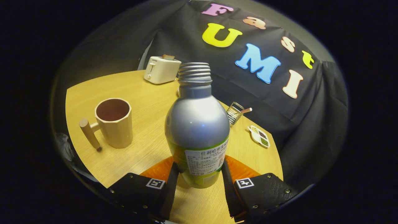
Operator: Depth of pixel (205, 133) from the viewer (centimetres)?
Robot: The depth is 7.4 centimetres.
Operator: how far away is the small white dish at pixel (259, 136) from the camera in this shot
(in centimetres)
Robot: It's about 45.9 centimetres away.
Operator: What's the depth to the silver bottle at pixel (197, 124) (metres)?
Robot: The depth is 0.073 metres.
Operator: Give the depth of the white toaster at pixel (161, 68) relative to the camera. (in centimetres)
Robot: The camera is 46.3 centimetres from the white toaster at pixel (161, 68).
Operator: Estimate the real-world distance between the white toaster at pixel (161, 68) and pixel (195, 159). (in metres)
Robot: Looks like 0.548 metres.
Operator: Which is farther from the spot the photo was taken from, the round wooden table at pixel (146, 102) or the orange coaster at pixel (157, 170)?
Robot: The round wooden table sits farther back.
